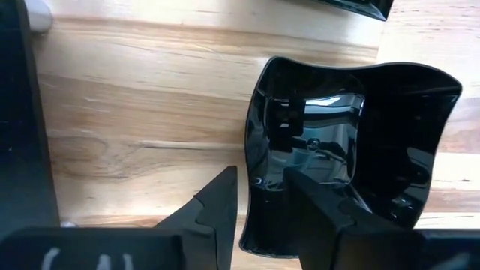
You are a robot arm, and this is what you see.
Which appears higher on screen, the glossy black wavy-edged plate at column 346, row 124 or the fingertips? The glossy black wavy-edged plate at column 346, row 124 is higher in the image.
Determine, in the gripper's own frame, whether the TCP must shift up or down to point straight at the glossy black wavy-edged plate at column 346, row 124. It's up in the gripper's frame.
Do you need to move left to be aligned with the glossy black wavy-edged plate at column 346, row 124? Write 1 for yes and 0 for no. 0
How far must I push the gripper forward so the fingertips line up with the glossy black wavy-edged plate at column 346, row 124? Close to 0.5 in.
